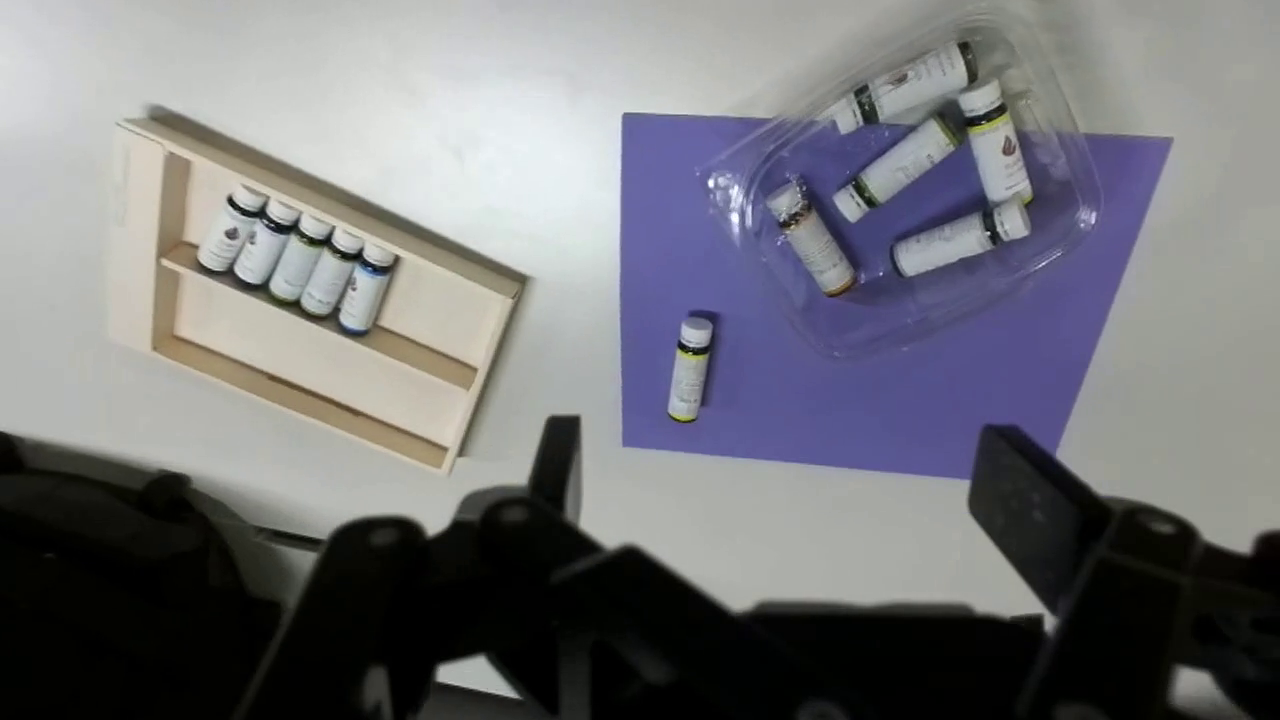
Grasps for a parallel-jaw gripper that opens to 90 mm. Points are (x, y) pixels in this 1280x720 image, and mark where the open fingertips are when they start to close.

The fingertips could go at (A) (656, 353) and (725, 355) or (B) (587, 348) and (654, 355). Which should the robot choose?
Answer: A

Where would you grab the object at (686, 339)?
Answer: [[661, 358], [719, 368]]

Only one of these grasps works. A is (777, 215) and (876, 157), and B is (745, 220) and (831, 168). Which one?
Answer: B

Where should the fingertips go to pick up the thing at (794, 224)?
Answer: [[769, 236], [853, 236]]

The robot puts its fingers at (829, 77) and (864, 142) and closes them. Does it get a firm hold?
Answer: Yes

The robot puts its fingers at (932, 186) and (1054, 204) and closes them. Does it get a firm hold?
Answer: Yes

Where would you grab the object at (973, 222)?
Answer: [[914, 188], [926, 32]]

